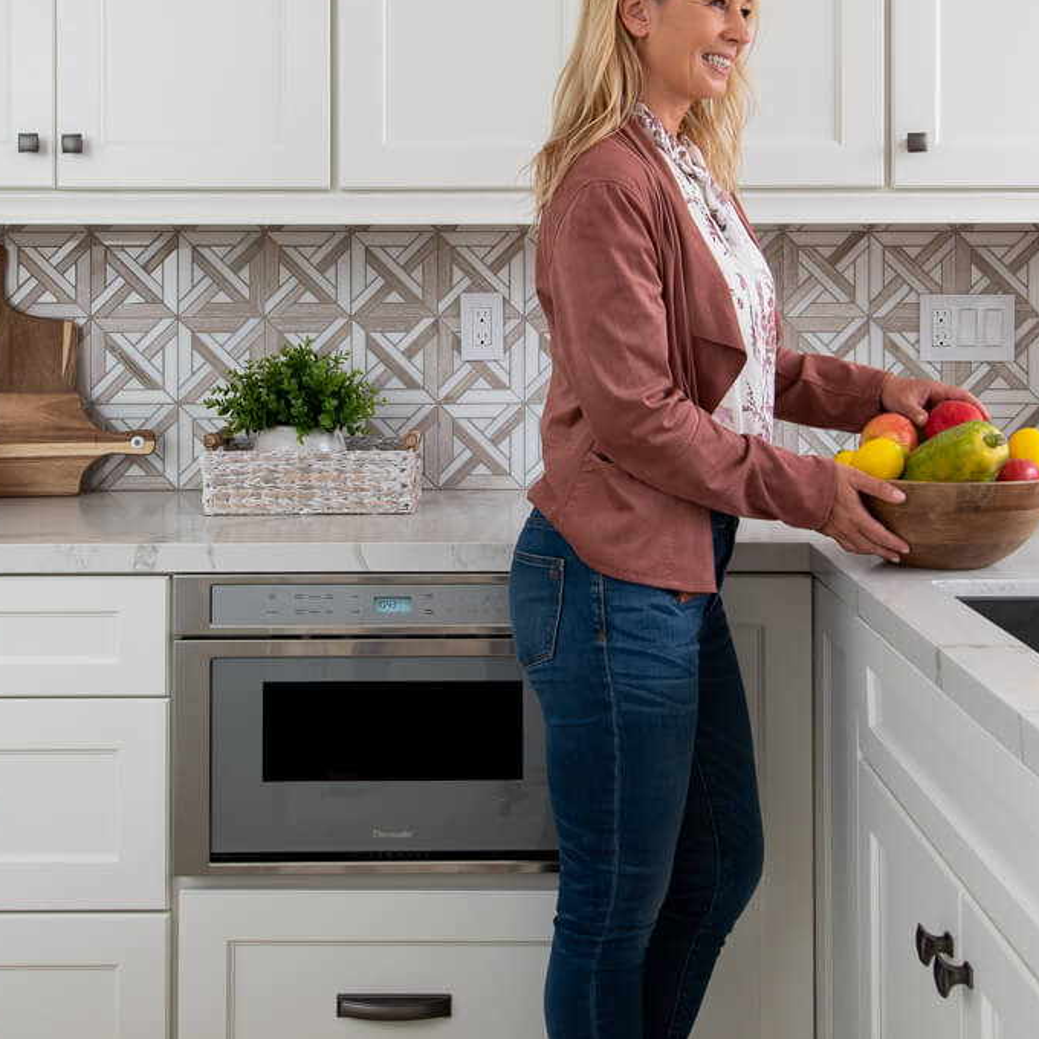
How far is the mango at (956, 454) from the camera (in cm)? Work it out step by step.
Edges: (907, 459), (1008, 458)
Real size ≈ 11.7 cm
Apparent size = sqrt((1008 - 907)^2 + (459 - 458)^2) = 101 px
Focal length ≈ 1590 px
Distance from the camera = focal length * real size / apparent size = 1590 * 11.7 / 101 = 184.2 cm
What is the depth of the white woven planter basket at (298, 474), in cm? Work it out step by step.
Edges: (202, 482), (421, 474)
Real size ≈ 33.8 cm
Apparent size = sqrt((421 - 202)^2 + (482 - 474)^2) = 219 px
Distance from the camera = focal length * real size / apparent size = 1590 * 33.8 / 219 = 245.4 cm
